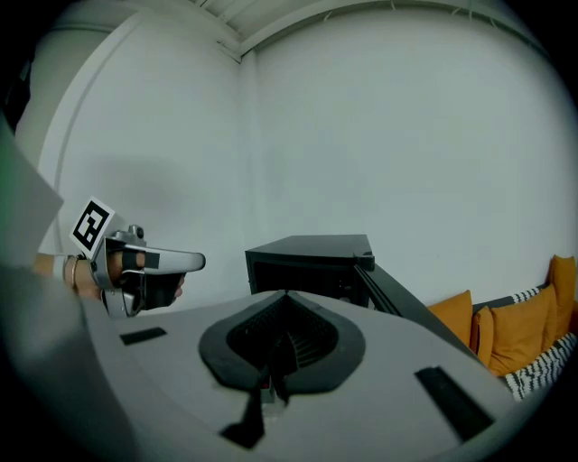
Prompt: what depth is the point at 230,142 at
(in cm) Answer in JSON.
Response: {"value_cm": 77.0}

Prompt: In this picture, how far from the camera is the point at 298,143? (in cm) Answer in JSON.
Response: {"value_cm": 66.2}

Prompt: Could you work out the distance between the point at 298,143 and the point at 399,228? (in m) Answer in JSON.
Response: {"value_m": 0.647}

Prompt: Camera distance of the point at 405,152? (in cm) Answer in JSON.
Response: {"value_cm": 43.0}

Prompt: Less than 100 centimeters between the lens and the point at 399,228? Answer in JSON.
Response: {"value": true}

